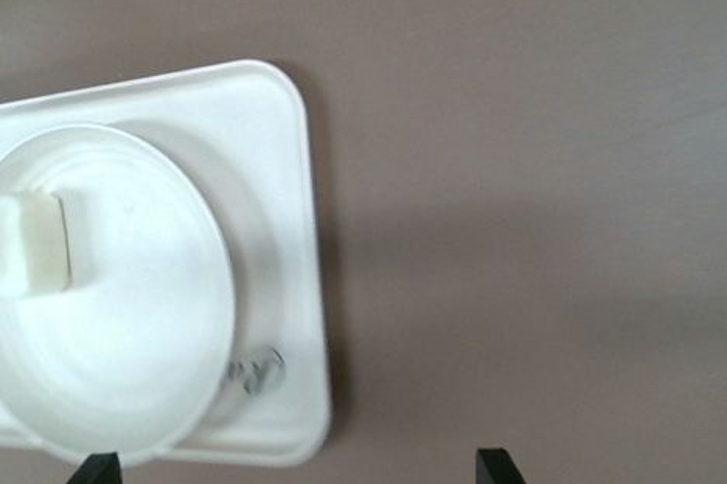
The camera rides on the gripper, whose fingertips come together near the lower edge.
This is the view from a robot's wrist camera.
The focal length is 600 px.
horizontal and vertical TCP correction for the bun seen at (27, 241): 17.9 cm to the left / 3.7 cm up.
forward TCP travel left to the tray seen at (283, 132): 16.8 cm.
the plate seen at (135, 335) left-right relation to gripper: Left.
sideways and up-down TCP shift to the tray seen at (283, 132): 1.7 cm to the left / 10.0 cm up.
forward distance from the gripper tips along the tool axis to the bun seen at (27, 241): 21.1 cm.
